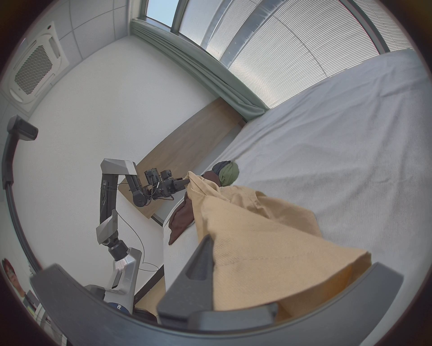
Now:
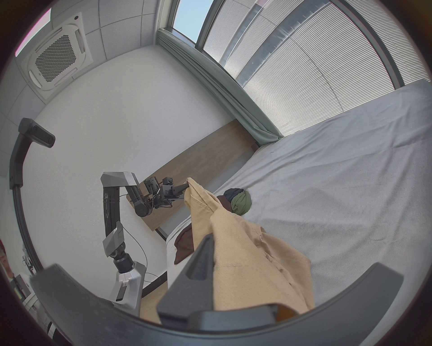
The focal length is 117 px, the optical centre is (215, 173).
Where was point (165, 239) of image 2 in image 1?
[161, 225]
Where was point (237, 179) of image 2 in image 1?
[225, 154]
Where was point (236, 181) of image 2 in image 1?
[224, 156]
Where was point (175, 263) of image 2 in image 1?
[170, 243]
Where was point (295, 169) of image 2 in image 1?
[280, 133]
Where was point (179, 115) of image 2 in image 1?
[161, 99]
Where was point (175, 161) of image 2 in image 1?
[162, 145]
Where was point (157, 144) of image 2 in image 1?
[142, 132]
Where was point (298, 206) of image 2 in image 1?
[284, 163]
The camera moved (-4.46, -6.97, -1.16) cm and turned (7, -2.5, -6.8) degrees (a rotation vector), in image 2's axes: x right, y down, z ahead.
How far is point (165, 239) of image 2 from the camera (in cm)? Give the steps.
Same point in image 1: (161, 225)
Lens distortion: too large to triangulate
Depth by eye ≈ 87.9 cm
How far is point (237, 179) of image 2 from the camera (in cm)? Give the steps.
Same point in image 1: (225, 154)
Lens distortion: small
Corrected for the turn = (225, 154) rotated by (-7, 2.5, 6.8) degrees = (231, 170)
Disparity in y = 170 − 179 = -9 px, too small to triangulate
Depth by eye ≈ 94.9 cm
